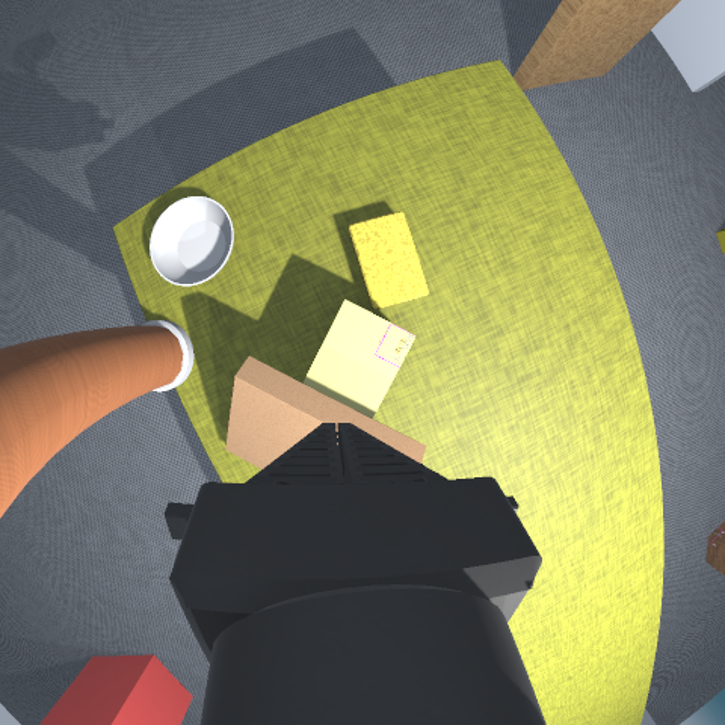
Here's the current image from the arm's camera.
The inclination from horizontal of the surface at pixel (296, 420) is 44°.
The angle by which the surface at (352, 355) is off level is 0°.
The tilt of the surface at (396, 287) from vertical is 90°.
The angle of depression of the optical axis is 84°.
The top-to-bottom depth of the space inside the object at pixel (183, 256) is 1.4 in.
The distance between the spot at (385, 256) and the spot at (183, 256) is 9.7 in.
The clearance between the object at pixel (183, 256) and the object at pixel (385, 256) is 5.0 in.
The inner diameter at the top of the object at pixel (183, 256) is 4.1 in.
